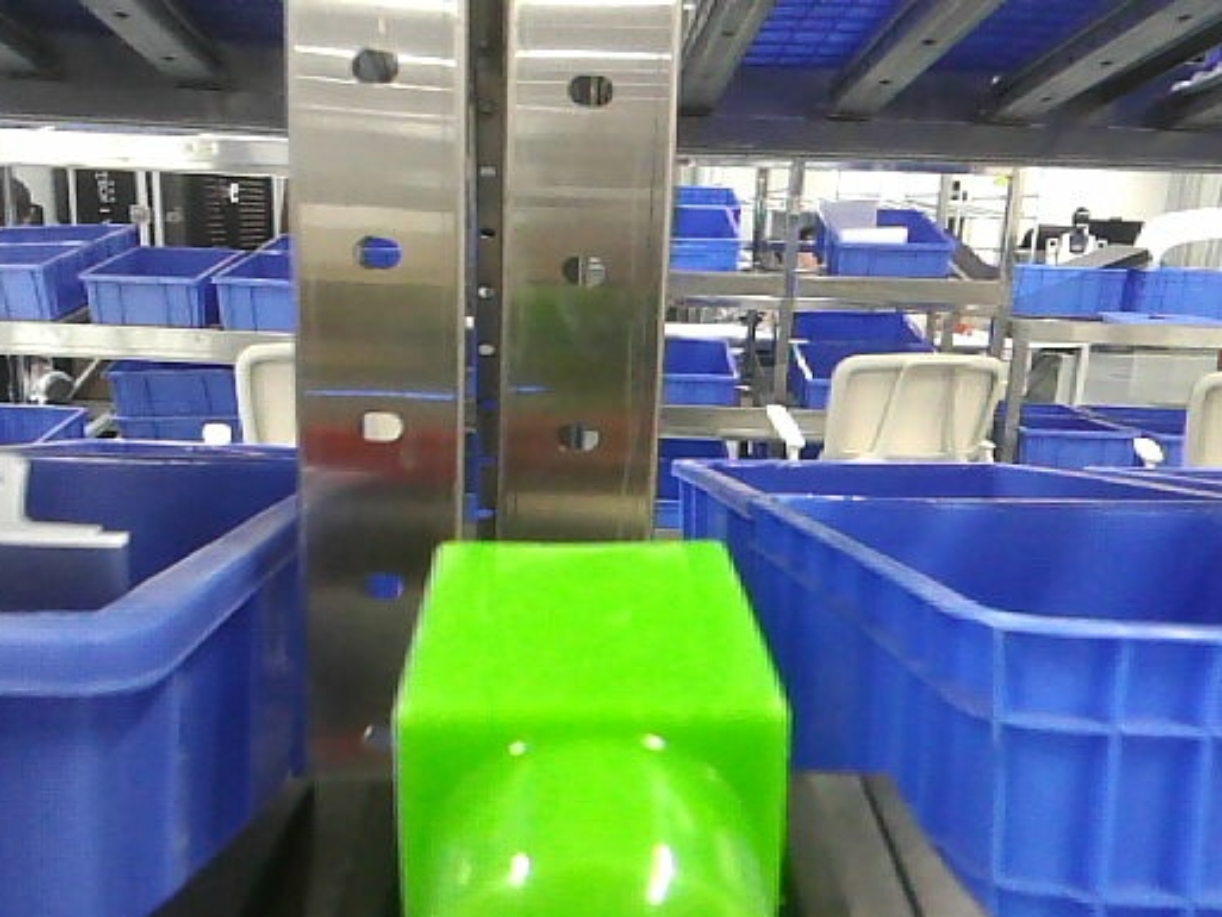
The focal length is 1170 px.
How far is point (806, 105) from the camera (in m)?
1.050
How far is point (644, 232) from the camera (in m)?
0.325
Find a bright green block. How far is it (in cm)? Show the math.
Position in the image: (587, 718)
Edge pixels: (397, 843), (785, 840)
Size in pixels = √((785 − 397)² + (843 − 840)²) = 388 px
Real size ≈ 3.1 cm
Distance = focal length × real size ÷ size in pixels = 1170 × 3.1 ÷ 388 = 9.3 cm
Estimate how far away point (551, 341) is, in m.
0.332
